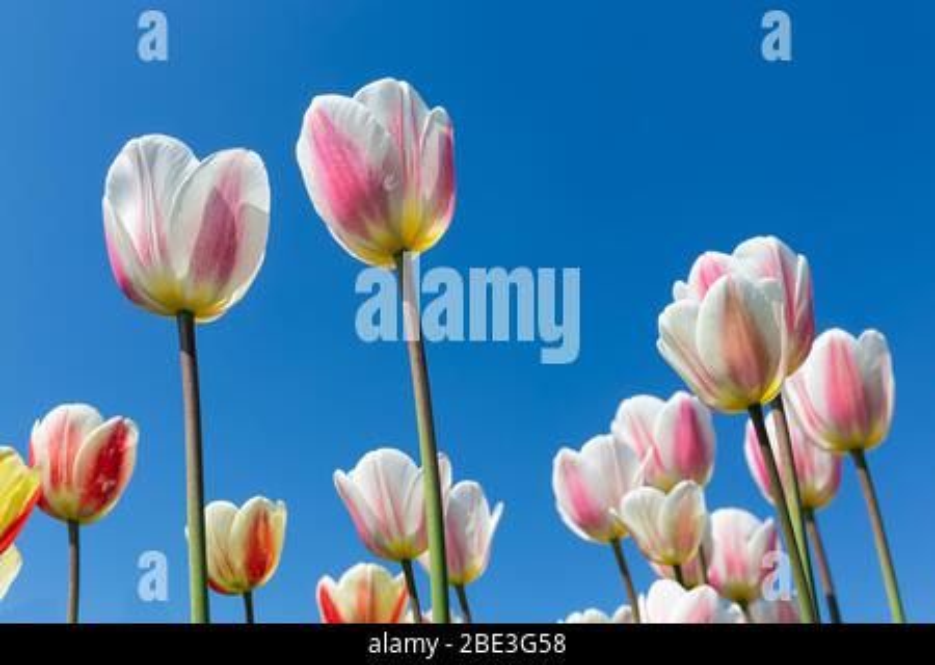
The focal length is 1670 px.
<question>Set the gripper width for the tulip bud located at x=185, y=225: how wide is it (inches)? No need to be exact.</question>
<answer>2</answer>
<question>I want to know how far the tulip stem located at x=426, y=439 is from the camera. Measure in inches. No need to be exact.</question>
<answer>21</answer>
